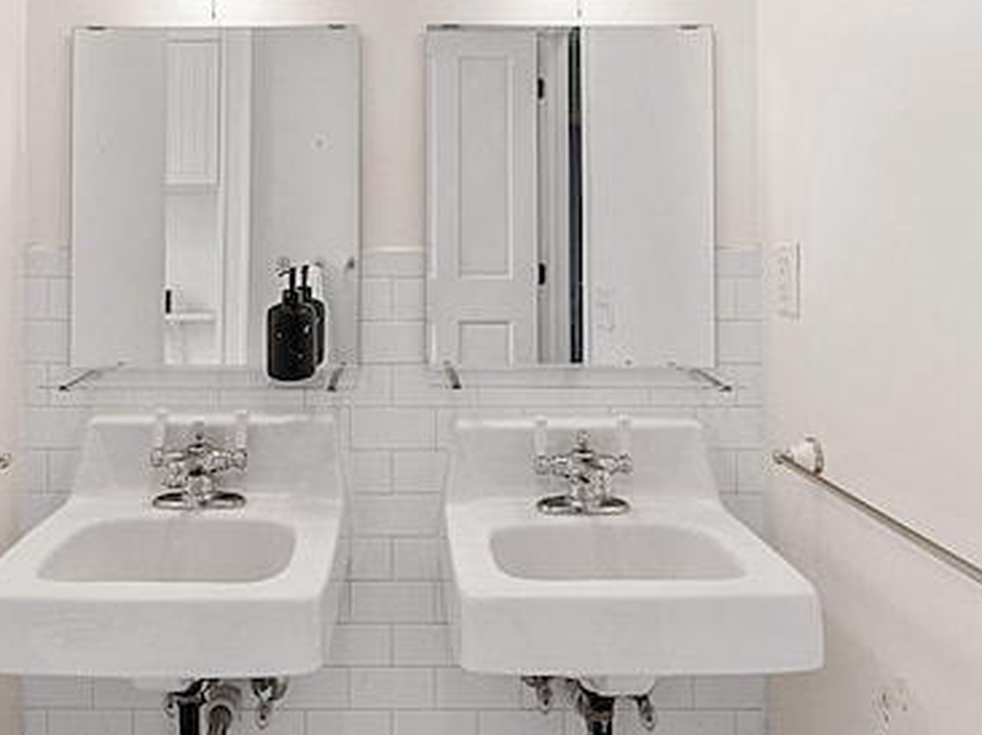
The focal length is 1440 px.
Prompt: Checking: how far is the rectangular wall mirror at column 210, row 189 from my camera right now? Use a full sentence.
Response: The distance between the lens and the rectangular wall mirror at column 210, row 189 is 2.36 m.

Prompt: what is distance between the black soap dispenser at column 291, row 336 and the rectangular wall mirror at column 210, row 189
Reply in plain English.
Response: Straight-line distance, the black soap dispenser at column 291, row 336 to the rectangular wall mirror at column 210, row 189: 0.28 m.

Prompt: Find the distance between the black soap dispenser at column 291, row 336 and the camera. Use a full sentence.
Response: The scene depth at the black soap dispenser at column 291, row 336 is 2.31 m.

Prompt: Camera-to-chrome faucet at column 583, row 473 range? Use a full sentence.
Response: The scene depth at the chrome faucet at column 583, row 473 is 2.29 m.

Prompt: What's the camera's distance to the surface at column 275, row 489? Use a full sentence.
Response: Relative to the camera, the surface at column 275, row 489 sits at a depth of 2.37 m.

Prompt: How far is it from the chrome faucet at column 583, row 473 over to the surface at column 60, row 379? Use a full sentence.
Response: The actual distance between the chrome faucet at column 583, row 473 and the surface at column 60, row 379 is close to 0.88 m.

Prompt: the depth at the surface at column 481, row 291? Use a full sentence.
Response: From the look of it, the surface at column 481, row 291 is 2.36 m from the camera.

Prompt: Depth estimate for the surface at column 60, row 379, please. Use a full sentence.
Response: The distance between the camera and the surface at column 60, row 379 comes out to 2.40 m.

